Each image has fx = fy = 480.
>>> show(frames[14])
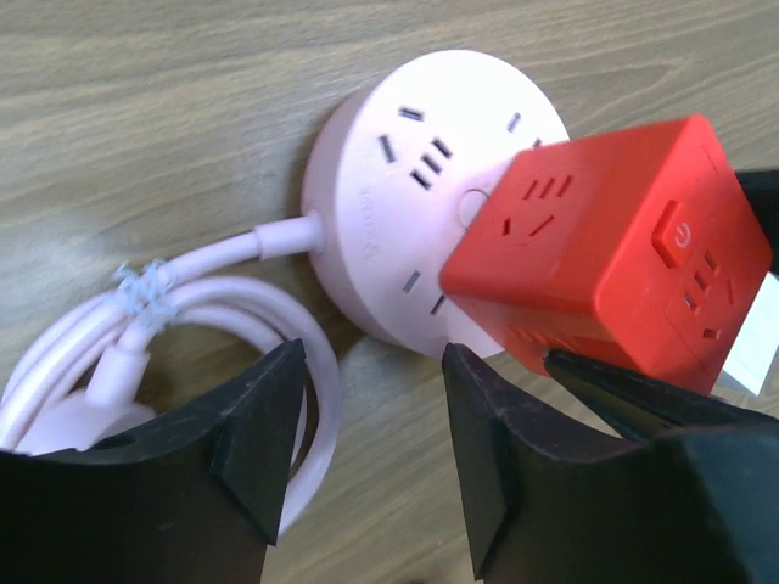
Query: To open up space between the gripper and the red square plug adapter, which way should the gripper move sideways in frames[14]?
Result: Left
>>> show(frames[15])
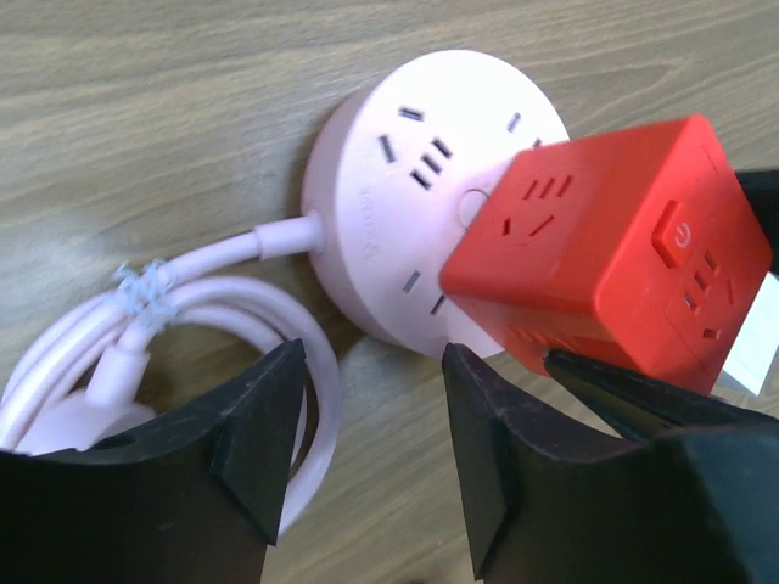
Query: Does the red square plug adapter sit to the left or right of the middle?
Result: Right
